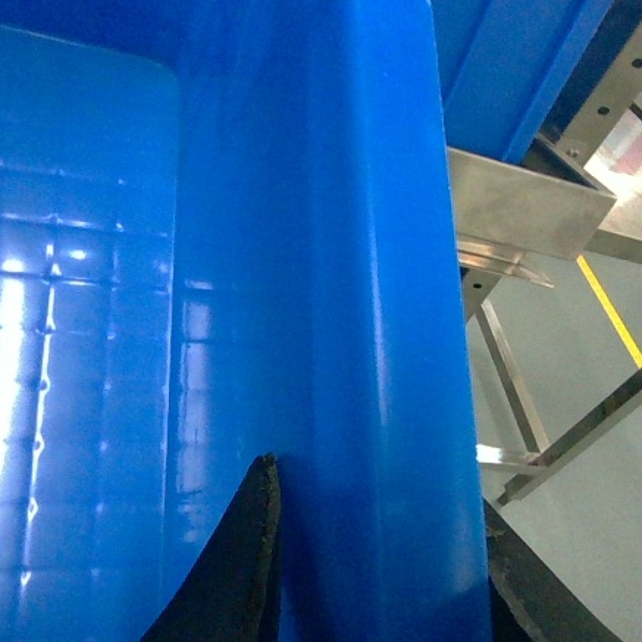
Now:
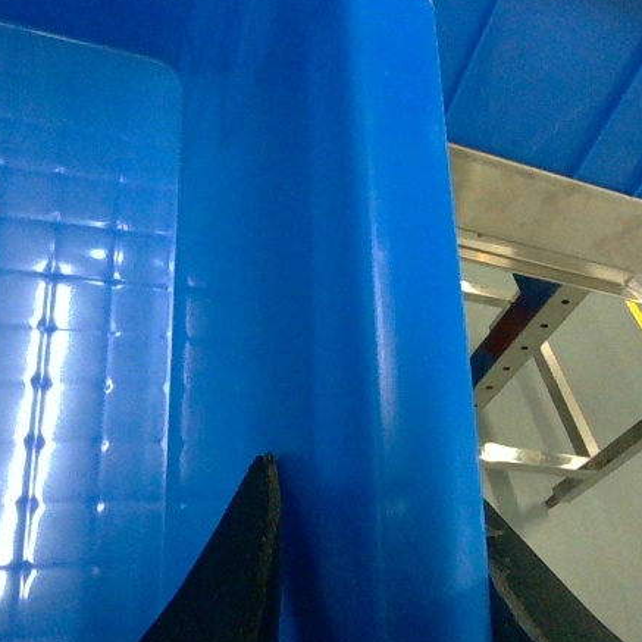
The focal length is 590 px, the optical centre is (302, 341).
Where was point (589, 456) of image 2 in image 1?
[539, 451]
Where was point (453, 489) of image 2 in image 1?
on the gripper
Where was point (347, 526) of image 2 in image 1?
on the gripper
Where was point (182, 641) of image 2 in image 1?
on the gripper
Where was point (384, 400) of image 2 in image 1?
moved
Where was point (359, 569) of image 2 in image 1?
on the gripper
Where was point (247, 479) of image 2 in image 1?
on the gripper
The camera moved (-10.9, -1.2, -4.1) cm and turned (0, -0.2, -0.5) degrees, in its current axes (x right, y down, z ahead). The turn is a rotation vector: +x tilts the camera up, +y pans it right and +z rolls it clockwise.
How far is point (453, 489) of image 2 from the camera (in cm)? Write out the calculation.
Match in image 1: it moves with the camera, so can't triangulate
Estimated depth: about 7.0 cm
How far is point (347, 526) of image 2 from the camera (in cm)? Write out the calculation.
Match in image 1: it moves with the camera, so can't triangulate
Estimated depth: about 7.4 cm
